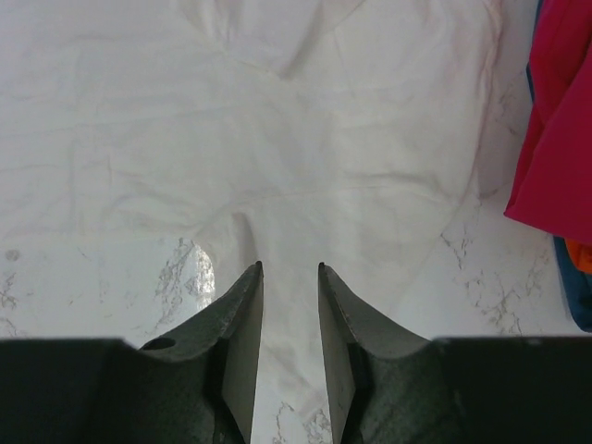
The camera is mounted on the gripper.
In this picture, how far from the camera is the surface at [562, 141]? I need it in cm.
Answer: 20.0
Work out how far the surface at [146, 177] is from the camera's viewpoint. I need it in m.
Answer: 0.293
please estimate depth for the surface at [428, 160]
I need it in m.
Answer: 0.272
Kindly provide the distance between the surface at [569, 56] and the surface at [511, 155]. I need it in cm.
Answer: 7.3
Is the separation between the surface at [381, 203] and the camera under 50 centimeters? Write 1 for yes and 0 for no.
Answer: 1
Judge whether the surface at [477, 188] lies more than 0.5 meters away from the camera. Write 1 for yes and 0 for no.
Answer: 0
